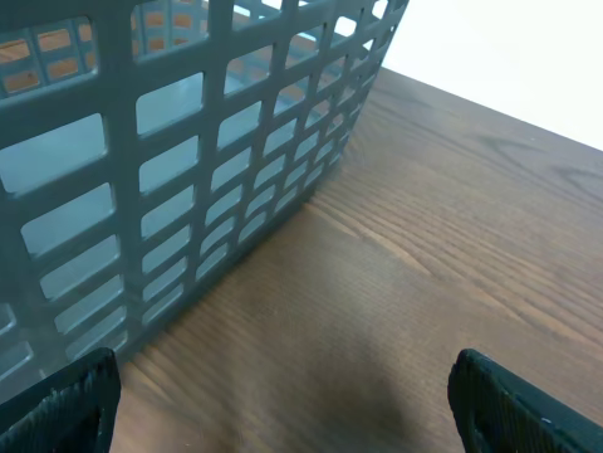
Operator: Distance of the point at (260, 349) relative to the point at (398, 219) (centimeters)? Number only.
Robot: 17.4
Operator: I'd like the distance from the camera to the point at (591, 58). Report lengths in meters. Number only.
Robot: 0.487
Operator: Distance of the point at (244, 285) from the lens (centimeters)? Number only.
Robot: 27.9
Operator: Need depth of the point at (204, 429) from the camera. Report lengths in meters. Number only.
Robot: 0.210
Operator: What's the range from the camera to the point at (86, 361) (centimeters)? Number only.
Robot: 8.5
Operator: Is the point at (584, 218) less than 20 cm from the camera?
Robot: No
